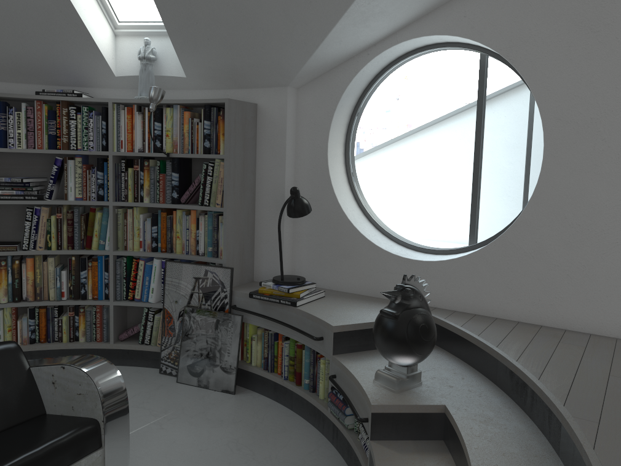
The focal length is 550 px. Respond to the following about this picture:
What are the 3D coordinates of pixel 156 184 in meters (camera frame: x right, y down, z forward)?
(-1.17, -0.37, 4.15)

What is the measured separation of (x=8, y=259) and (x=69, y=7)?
1.88m

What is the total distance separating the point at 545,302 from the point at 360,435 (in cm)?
137

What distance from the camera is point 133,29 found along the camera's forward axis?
4.13 m

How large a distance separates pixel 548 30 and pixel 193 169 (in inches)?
106

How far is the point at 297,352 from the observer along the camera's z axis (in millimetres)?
3549

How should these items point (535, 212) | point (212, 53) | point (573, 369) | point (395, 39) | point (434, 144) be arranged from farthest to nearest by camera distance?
point (434, 144) → point (212, 53) → point (395, 39) → point (535, 212) → point (573, 369)

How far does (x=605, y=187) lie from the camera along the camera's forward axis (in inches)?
119

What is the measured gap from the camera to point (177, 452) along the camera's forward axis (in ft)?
10.1

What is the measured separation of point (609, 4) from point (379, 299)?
2231 millimetres

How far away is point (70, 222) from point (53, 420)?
199cm

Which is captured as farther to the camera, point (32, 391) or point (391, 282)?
point (391, 282)

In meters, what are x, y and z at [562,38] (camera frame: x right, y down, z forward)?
(1.43, -1.11, 3.07)

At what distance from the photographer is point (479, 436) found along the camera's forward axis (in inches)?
89.5

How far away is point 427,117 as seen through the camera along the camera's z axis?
34.5 meters

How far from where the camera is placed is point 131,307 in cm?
455

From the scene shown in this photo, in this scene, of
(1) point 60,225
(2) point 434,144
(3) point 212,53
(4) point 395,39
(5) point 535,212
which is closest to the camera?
(5) point 535,212

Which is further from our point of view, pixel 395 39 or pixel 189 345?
pixel 189 345

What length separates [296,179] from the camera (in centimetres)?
412

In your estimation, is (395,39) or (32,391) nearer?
(32,391)

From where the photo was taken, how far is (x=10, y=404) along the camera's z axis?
2535mm

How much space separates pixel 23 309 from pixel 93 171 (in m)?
1.29

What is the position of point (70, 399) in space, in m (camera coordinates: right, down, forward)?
(-1.12, 0.78, 2.56)
